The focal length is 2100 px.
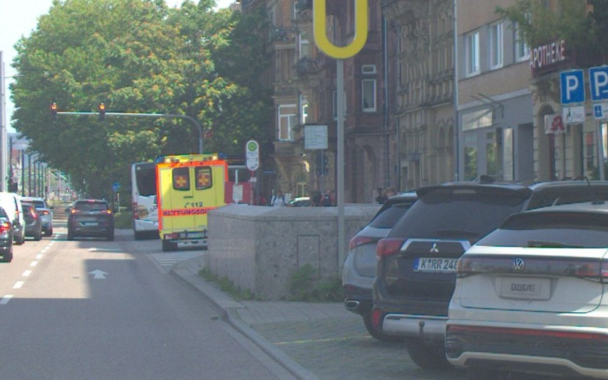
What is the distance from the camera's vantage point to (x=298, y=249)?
98.2 feet

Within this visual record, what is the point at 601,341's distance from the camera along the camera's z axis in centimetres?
1386

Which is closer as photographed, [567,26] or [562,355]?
[562,355]

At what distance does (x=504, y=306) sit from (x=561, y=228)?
0.70 m

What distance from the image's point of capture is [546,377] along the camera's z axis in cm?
1512

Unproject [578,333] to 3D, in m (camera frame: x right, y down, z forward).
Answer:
(1.84, 0.96, 14.19)

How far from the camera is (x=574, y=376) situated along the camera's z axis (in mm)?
14314

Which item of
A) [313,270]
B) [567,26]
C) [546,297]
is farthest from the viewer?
[567,26]

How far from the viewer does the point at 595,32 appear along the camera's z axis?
5386 centimetres

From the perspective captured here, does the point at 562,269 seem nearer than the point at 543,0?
Yes

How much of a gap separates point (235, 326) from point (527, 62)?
143 feet

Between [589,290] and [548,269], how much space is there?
0.36 metres

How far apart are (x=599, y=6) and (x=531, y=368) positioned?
40186mm

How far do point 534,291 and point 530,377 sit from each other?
123 cm

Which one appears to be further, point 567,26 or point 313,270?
point 567,26

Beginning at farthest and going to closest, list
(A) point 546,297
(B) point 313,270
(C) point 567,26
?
(C) point 567,26 → (B) point 313,270 → (A) point 546,297

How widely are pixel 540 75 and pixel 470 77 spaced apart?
11724mm

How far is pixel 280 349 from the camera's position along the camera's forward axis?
2106 centimetres

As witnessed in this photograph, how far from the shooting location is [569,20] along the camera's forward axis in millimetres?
58359

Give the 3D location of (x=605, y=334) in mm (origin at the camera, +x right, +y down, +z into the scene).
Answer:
(1987, 944, 13959)

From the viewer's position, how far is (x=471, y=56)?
78.5 meters

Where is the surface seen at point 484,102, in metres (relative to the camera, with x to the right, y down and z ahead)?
(6.39, -3.06, 74.65)

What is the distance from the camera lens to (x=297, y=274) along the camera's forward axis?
29.9 metres
